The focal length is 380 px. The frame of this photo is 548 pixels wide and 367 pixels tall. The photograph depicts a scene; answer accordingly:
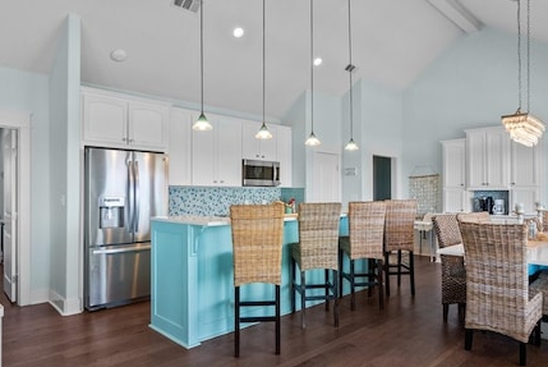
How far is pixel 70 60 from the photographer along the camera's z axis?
13.2 feet

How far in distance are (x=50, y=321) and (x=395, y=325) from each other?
3230 mm

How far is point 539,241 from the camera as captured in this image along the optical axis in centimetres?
335

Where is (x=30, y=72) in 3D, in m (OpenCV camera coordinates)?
(-2.69, -1.23, 4.50)

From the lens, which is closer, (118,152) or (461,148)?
(118,152)

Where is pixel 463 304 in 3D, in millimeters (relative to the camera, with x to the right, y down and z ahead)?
(1800, 1152, 3491)

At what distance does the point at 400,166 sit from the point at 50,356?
6.23 meters

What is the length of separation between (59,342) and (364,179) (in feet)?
16.2

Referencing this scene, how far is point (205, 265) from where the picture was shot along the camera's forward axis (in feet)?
10.3

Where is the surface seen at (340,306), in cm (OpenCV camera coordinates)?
(71, 129, 396)

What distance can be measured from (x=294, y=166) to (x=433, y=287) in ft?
9.77

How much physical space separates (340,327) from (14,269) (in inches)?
145

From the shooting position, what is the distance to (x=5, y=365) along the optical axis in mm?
2835

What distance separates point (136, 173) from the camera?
175 inches

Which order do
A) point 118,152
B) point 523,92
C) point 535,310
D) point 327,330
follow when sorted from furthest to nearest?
point 523,92 > point 118,152 > point 327,330 > point 535,310

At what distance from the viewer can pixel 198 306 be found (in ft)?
10.2

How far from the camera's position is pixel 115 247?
14.1 ft

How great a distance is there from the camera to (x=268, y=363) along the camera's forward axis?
2671 millimetres

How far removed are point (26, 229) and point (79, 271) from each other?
0.88m

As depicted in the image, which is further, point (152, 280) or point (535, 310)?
point (152, 280)

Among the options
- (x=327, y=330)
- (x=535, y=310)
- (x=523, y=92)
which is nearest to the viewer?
(x=535, y=310)

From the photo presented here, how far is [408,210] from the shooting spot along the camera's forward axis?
437cm

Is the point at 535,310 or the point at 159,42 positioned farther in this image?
the point at 159,42
